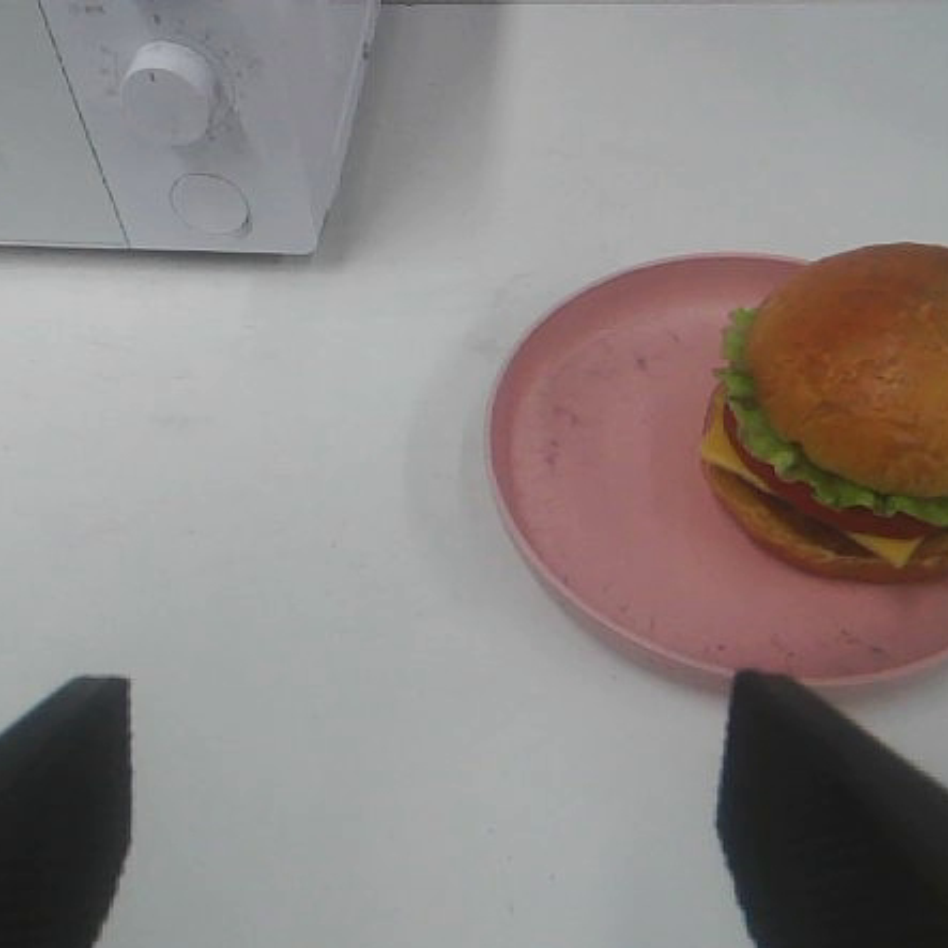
Query: Which side of the round button at (210, 204) needs a block so the burger can't slide sideways into it, right or left, from the camera's view?
Result: right
Query: If this shot were displayed mirrored, like a selfie preview, is the burger on the right or left of the round button at (210, 204)?
Result: left
Query: If someone accidentally deleted half the image and the part of the microwave at (22, 123) vanished, which half went, right or left?
Result: left
